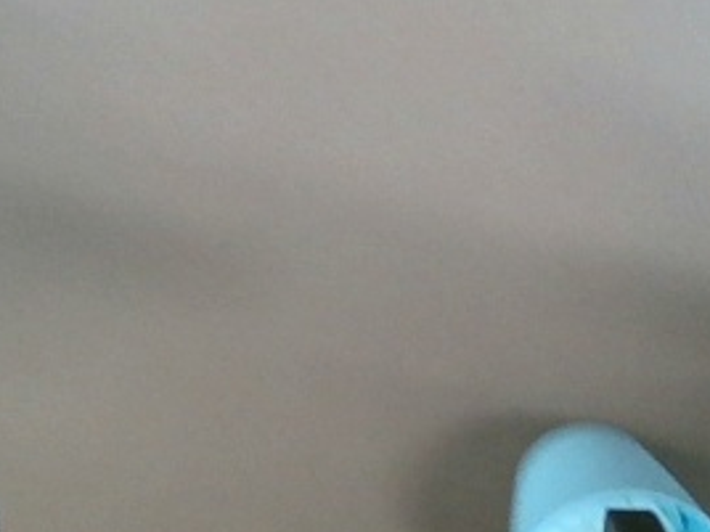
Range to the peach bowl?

peach bowl not visible

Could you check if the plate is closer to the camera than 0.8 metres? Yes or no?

not found

